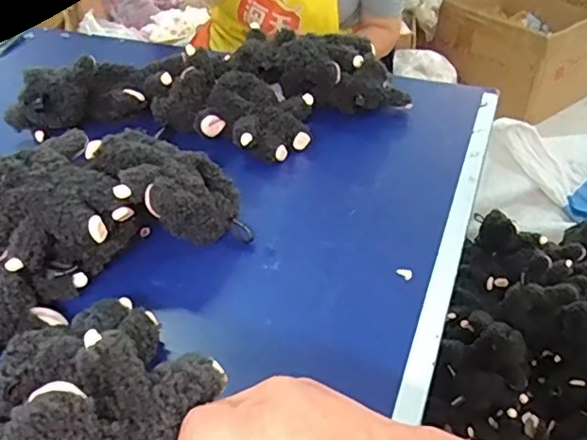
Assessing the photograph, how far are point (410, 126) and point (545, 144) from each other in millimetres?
833

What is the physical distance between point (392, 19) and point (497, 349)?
2.041 feet

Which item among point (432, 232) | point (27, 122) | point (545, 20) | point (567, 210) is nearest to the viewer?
point (432, 232)

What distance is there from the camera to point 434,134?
2.198 feet

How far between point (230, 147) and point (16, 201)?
0.243 m

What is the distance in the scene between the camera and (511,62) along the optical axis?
1526mm

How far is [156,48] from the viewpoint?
0.911m

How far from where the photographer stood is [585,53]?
1.586 m

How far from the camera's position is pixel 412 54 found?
1.440 m

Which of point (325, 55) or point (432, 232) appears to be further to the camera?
point (325, 55)

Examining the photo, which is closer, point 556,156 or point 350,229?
point 350,229

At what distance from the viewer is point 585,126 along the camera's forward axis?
1686 millimetres

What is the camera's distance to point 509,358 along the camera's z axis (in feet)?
2.818

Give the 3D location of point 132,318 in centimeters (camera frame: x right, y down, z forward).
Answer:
(-11.9, 7.3, 41.9)

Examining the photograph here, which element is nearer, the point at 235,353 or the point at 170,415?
the point at 170,415

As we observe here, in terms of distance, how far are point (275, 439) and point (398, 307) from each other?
21.8 cm

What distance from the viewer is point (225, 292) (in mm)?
488

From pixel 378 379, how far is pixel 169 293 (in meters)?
0.194

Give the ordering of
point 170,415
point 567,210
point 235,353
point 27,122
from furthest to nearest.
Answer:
point 567,210 → point 27,122 → point 235,353 → point 170,415

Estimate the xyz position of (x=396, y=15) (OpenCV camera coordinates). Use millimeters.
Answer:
(193, -383, 1054)

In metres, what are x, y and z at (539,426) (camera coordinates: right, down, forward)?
(0.355, 0.299, 0.815)

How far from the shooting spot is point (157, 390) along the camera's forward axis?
301 millimetres

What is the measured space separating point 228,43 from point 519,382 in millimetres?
803
